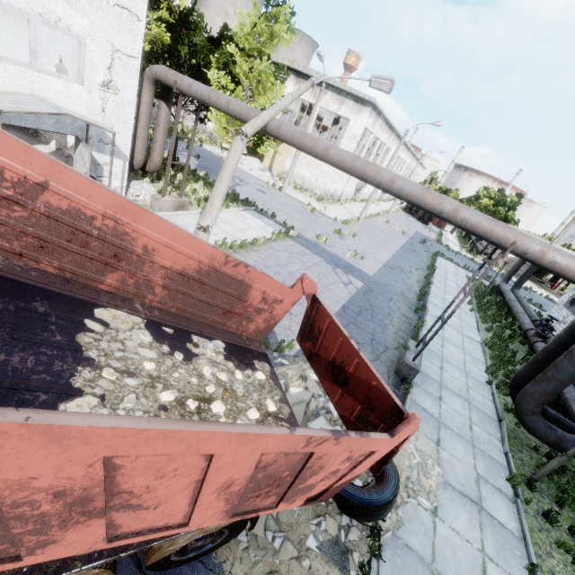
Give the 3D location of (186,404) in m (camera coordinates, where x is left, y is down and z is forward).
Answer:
(1.23, 1.43, 3.50)

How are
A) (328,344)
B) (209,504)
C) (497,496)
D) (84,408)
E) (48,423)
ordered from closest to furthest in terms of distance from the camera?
(48,423) → (209,504) → (84,408) → (328,344) → (497,496)

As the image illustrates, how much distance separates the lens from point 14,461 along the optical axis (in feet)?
4.16

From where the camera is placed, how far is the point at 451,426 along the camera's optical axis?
8.46 metres

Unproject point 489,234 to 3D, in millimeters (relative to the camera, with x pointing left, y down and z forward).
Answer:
(-5218, -1360, 7438)

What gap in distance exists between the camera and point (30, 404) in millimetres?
2447

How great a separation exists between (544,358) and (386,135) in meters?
35.3

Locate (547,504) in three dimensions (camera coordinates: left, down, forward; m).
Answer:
(-6.67, 5.56, 7.37)

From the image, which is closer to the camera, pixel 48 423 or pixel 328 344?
pixel 48 423

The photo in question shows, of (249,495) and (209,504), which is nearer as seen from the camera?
(209,504)

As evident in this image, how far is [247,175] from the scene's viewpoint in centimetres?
2714

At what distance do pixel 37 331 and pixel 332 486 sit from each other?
387 centimetres

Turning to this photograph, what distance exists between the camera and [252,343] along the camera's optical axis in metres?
5.82

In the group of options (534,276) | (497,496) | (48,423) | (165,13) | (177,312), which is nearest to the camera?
(48,423)

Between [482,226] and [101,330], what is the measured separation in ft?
28.1

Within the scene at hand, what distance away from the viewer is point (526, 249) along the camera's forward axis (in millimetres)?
7145

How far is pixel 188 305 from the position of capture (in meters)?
4.86

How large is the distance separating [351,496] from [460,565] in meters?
2.63

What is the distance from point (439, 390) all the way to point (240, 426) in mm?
9904

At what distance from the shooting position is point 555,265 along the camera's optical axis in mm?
6965

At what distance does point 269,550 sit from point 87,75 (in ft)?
44.5

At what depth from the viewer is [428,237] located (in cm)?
3888

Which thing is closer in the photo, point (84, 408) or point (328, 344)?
point (84, 408)
